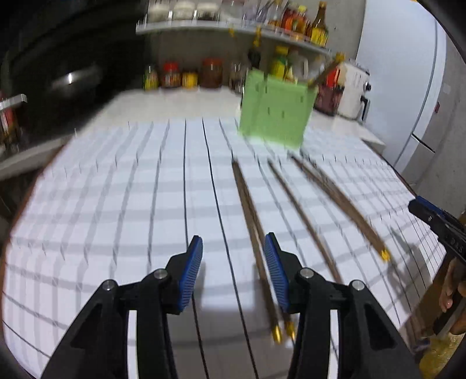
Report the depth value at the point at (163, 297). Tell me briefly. I'd estimate 6.5 centimeters.
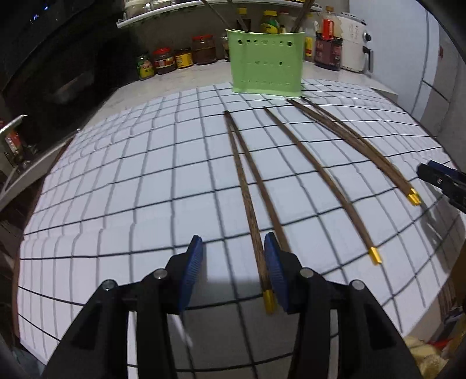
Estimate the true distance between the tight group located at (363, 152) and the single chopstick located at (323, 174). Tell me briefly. About 8.8 centimeters apart.
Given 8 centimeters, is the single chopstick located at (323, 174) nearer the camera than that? No
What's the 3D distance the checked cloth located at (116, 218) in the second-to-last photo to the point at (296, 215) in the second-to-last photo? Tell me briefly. I get 22.4 centimeters.
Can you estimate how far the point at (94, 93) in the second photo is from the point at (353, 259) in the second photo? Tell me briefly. That's roughly 84.2 centimeters.
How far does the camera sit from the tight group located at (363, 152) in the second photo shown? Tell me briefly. 18.2 centimeters, roughly.
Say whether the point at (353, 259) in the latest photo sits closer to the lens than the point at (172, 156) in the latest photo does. Yes
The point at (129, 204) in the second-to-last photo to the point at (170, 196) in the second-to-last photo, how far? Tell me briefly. About 5.5 centimeters.
